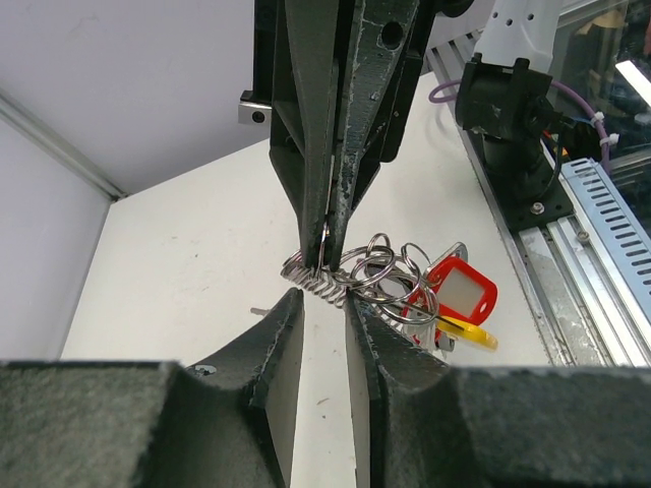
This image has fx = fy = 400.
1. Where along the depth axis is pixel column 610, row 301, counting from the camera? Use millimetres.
377 millimetres
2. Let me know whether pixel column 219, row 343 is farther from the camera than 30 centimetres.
yes
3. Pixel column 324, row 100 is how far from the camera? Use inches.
5.2 inches
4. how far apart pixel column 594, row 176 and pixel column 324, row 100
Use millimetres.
441 millimetres
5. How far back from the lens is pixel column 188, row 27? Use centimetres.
62.4 centimetres
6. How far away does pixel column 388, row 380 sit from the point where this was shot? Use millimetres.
64 millimetres
